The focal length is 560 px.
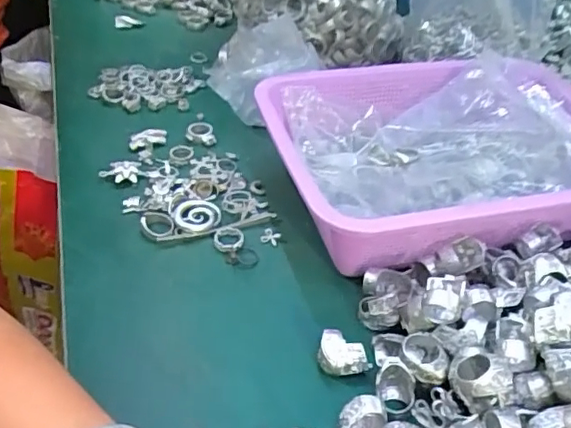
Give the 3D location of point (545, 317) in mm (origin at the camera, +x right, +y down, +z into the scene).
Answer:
(143, 57, 309)

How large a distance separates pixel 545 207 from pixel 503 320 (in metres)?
0.10

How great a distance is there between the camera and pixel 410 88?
1.810 feet

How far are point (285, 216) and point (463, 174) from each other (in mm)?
153

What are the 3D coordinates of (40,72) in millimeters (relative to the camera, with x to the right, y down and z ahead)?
(-411, -237, 939)

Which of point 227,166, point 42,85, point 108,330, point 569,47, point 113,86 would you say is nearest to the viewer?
point 108,330

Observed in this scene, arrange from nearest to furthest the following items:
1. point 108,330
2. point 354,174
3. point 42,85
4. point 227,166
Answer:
point 108,330 < point 354,174 < point 227,166 < point 42,85

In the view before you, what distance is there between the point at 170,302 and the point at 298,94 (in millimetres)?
224

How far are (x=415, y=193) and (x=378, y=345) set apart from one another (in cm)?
12.8

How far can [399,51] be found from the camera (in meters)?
0.67

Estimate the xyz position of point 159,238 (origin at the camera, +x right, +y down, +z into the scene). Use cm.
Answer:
(-10.2, 2.0, 45.2)

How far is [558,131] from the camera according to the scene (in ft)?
1.54

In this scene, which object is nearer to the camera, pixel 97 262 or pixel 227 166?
pixel 97 262

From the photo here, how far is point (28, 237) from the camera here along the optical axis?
0.70 metres

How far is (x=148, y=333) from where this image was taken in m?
0.39

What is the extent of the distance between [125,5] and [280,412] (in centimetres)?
67.8

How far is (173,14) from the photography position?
2.617 ft

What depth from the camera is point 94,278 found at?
42.3cm

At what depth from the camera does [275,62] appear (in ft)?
1.86

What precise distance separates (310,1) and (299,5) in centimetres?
1.5

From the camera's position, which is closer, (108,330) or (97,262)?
(108,330)

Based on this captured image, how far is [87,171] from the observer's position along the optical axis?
0.52 meters

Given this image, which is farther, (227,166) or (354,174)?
(227,166)
